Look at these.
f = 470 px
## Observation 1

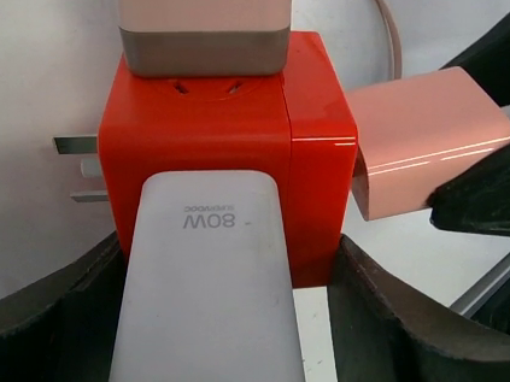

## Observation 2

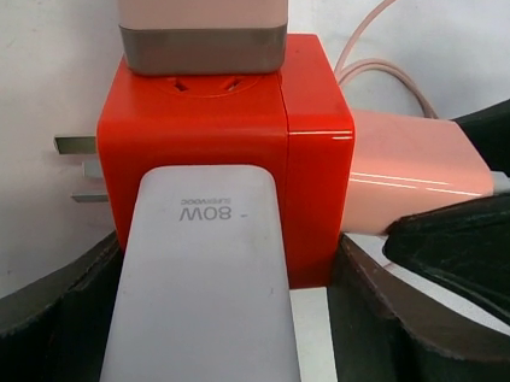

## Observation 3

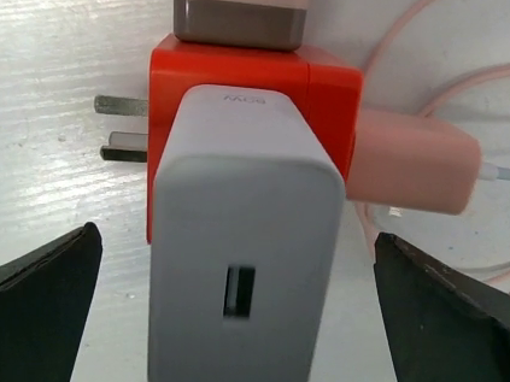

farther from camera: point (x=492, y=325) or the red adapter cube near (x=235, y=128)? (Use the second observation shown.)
The red adapter cube near (x=235, y=128).

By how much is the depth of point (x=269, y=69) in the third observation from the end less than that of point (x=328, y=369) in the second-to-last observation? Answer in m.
0.127 m.

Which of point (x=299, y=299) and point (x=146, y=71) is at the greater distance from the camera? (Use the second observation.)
Point (x=299, y=299).

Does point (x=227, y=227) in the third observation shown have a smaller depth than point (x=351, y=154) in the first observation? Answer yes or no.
Yes.

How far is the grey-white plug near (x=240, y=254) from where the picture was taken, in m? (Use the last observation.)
0.082 m.

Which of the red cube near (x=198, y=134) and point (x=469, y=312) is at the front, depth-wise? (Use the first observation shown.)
The red cube near (x=198, y=134).

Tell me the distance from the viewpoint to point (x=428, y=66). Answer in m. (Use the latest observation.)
0.191 m.

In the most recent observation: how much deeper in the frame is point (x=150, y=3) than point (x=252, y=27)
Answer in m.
0.033 m.

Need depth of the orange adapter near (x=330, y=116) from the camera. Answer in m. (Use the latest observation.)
0.130 m.

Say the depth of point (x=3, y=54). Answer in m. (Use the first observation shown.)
0.144 m.

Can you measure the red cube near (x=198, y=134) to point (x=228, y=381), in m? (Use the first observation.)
0.052 m.

